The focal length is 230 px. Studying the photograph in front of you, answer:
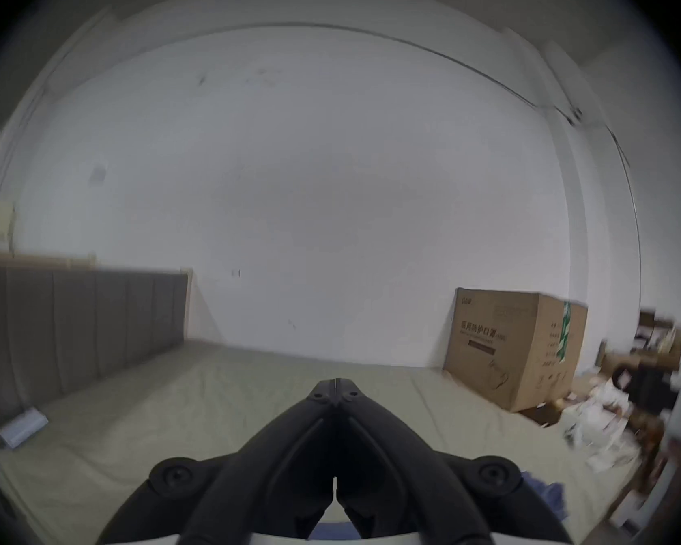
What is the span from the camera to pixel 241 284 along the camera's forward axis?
44.04 inches

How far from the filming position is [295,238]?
1.164 m

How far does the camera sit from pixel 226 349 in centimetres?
102.1

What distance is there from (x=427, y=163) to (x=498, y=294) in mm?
879

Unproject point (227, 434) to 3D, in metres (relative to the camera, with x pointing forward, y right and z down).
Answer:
(0.411, -0.266, 0.380)

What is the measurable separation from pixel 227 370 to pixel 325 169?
1104 millimetres

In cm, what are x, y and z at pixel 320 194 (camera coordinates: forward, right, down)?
(119.0, -10.6, -42.0)

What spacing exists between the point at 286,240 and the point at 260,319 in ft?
1.413

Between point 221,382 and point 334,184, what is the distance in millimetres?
1081

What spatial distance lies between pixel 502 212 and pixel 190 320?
6.896ft

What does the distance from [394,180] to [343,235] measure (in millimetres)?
454

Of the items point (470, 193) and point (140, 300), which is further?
point (470, 193)

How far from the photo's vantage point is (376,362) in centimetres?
119.2

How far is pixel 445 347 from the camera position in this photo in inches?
49.44

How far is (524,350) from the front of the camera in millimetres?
695

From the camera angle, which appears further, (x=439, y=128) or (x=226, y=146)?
(x=439, y=128)

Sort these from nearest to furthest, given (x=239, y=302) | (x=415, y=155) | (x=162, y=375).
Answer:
(x=162, y=375) → (x=239, y=302) → (x=415, y=155)

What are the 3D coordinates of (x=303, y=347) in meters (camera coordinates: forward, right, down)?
(1.145, -0.191, 0.392)

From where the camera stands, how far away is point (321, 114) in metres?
1.218

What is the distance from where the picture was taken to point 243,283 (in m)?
1.120

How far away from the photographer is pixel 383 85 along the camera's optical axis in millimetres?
1282

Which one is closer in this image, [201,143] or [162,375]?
[162,375]

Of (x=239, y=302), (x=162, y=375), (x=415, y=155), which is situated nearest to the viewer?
(x=162, y=375)
